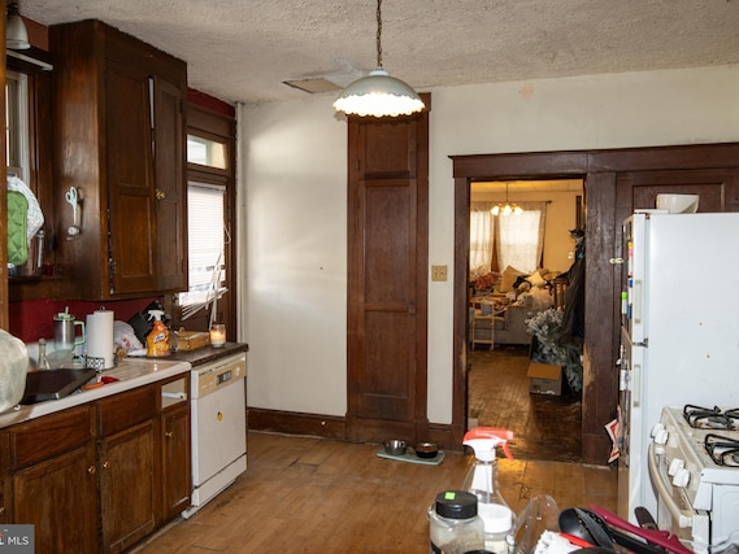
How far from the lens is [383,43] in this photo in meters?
3.38

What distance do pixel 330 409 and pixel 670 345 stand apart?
2.76 meters

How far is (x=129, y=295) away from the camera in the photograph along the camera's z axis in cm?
323

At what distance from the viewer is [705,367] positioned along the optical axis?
2501mm

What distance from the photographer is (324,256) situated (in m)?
4.67

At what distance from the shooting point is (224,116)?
15.2 ft

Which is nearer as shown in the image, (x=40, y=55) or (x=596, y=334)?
(x=40, y=55)

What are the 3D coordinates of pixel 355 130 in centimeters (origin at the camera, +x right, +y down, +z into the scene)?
(-11, -109, 449)

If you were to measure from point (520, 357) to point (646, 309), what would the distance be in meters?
5.76

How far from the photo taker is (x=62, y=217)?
3.07 metres

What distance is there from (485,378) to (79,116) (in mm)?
5139

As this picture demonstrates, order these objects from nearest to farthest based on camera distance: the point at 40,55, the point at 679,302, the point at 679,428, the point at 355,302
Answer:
the point at 679,428 → the point at 679,302 → the point at 40,55 → the point at 355,302

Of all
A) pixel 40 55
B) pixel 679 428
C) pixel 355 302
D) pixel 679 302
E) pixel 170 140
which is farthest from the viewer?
pixel 355 302

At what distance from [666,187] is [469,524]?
356 centimetres

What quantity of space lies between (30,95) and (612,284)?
11.9 ft

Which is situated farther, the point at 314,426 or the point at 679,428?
the point at 314,426

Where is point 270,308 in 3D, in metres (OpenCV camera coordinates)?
(-0.79, 0.25, 4.85)

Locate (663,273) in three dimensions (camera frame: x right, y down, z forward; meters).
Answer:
(1.23, -0.02, 2.56)

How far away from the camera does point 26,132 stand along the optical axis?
2971 mm

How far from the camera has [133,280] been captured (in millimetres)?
3251

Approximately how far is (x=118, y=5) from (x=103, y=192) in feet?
2.92

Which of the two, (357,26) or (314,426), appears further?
(314,426)

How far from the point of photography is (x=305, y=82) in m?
4.15
